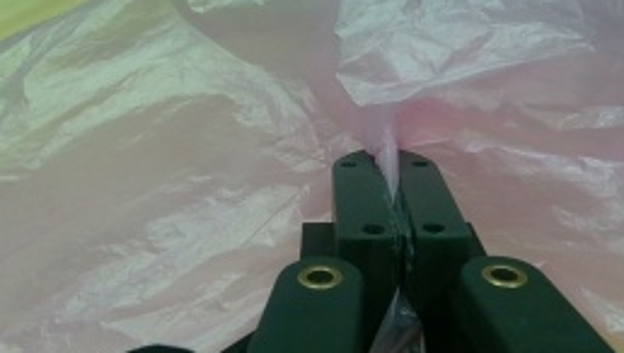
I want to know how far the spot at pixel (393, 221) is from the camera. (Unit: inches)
3.5

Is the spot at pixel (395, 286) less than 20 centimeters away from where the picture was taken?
yes

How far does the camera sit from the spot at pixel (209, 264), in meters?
0.154

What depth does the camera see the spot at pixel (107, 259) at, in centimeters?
16.4

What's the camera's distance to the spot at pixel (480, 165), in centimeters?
14.1

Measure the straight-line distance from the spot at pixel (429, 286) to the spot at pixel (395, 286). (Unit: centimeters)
0.6

